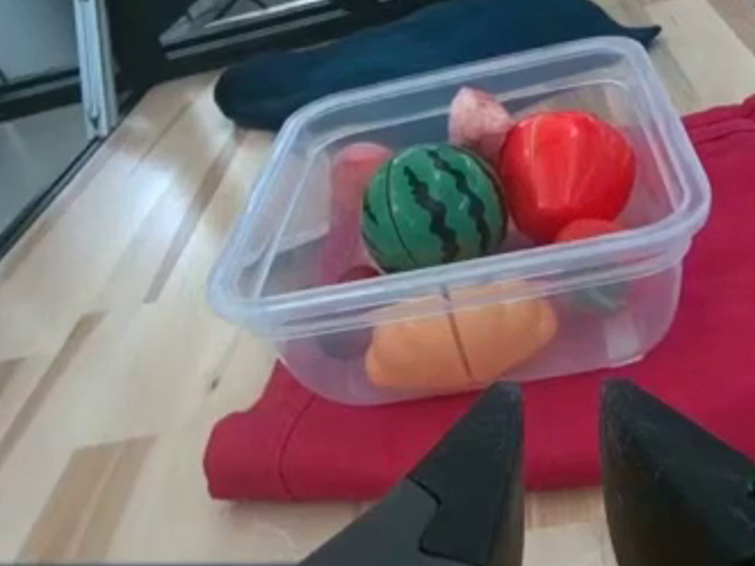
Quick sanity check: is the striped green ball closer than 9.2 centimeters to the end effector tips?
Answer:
No.
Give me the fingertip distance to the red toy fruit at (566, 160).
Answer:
About 20.9 centimeters.
